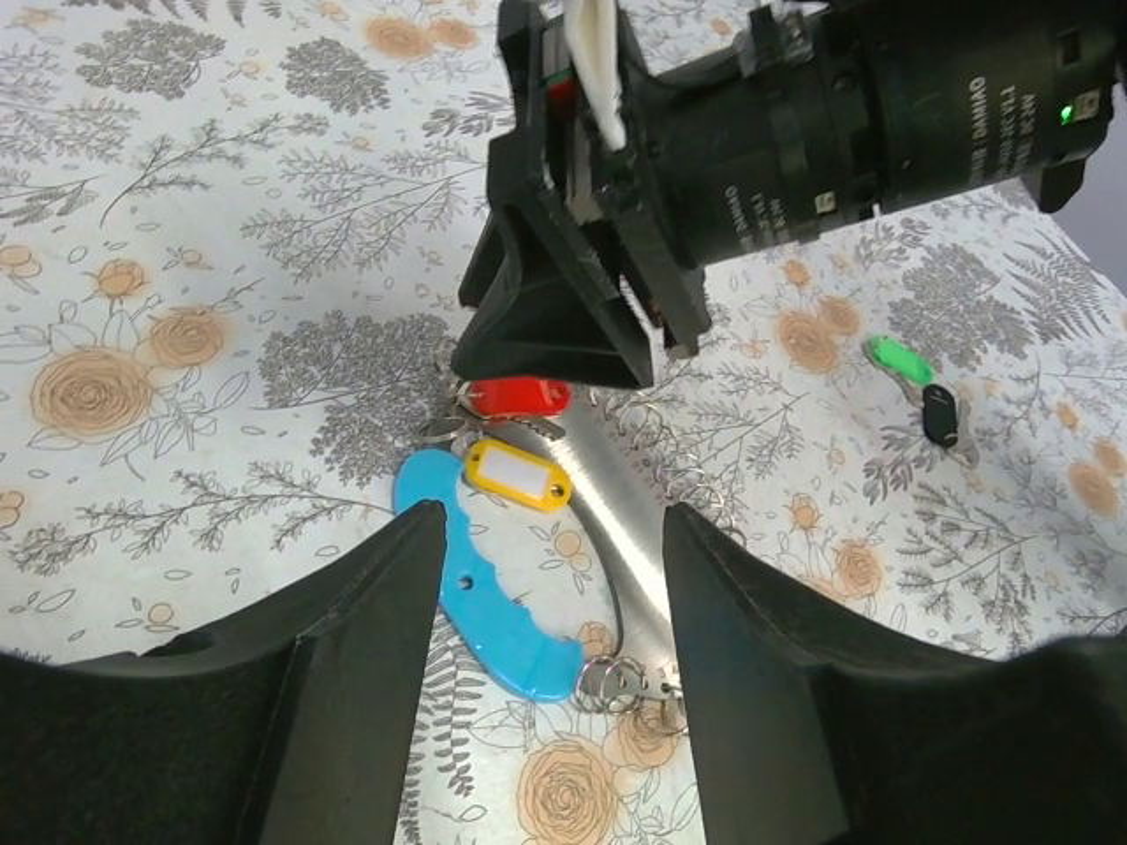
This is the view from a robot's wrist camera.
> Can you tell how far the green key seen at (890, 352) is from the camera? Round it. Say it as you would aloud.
seventeen inches
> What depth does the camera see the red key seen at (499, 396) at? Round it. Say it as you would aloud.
twelve inches
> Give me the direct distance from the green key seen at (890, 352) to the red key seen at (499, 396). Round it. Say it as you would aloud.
ten inches
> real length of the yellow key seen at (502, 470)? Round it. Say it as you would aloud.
two inches
